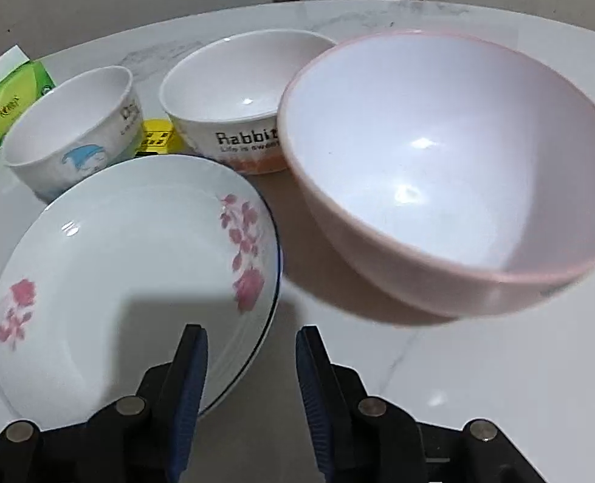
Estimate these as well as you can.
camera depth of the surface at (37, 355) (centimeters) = 16.1
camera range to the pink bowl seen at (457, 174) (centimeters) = 19.9
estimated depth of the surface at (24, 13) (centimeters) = 84.6
